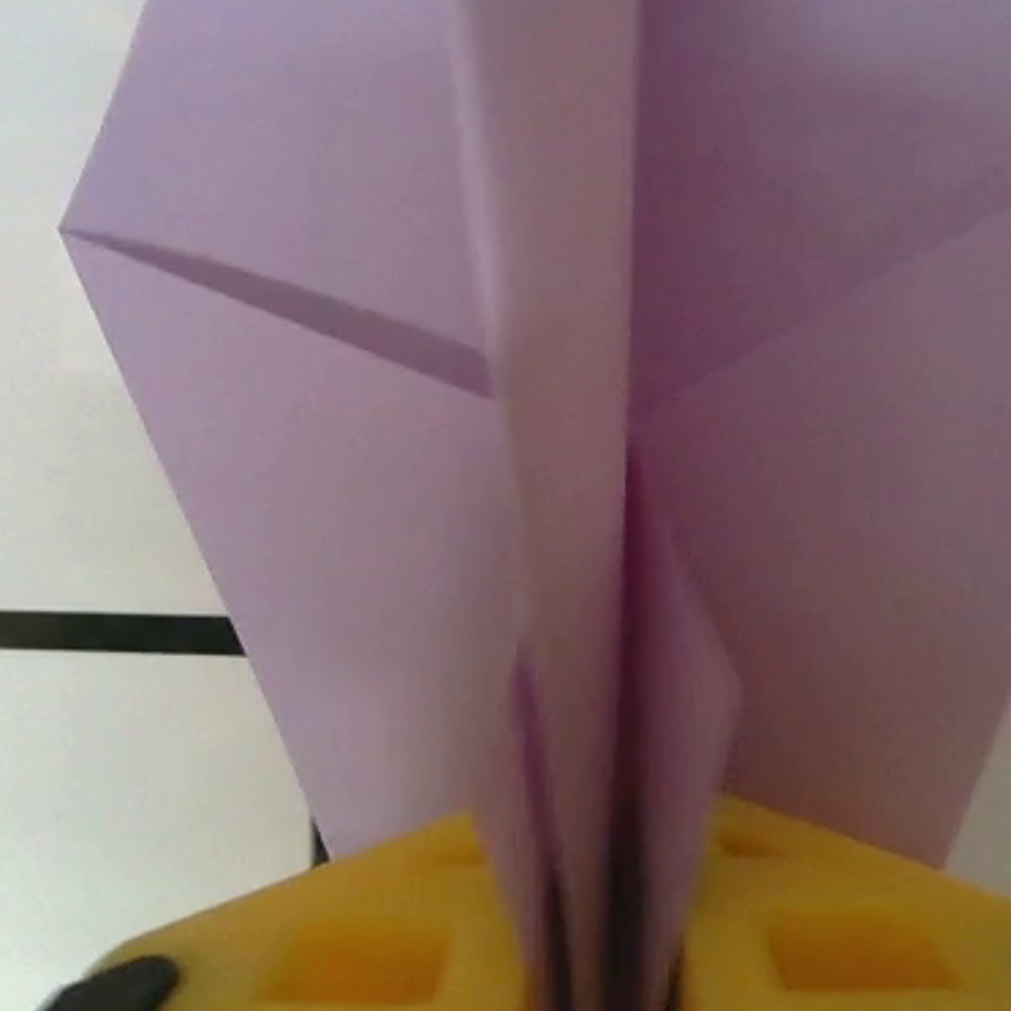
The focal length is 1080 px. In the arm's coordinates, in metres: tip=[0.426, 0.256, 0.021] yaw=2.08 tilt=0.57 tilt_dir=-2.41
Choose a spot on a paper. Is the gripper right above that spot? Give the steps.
Paper: pixel (631, 216)
Where the gripper would land: (604, 848)
Gap right in the picture ≈ 0.004 m
Gap up in the picture ≈ 0.056 m
Picture right, in the arm's axes = (cos(yaw), sin(yaw)) = (cos(2.08), sin(2.08)) = (-0.487, 0.873)
Picture up, in the arm's axes = (-sin(yaw), cos(yaw)) = (-0.873, -0.487)
Move = gap right · picture right + gap up · picture up = 0.004 · (-0.487, 0.873) + 0.056 · (-0.873, -0.487) = (-0.051, -0.024) m
Target = tip + move = (0.426, 0.256) + (-0.051, -0.024) = (0.375, 0.232) m
Distance to move = √((-0.051)² + (-0.024)²) = 0.056 m
Lined up (within 0.02 m)? 0.056 ≥ 0.02, so no
